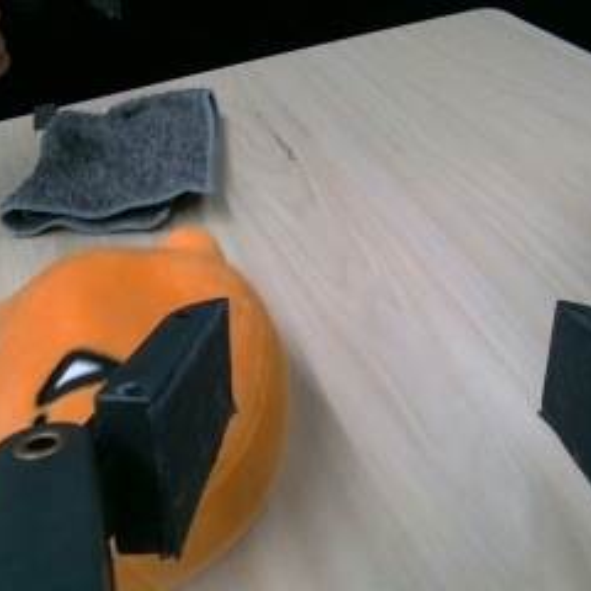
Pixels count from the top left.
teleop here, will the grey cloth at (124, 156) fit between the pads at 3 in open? No.
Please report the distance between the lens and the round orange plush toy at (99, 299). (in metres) Looks like 0.184 m.
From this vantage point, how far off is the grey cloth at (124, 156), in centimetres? About 38.6 cm.
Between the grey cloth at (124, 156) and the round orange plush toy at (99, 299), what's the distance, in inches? Somewhere around 9.4 in.
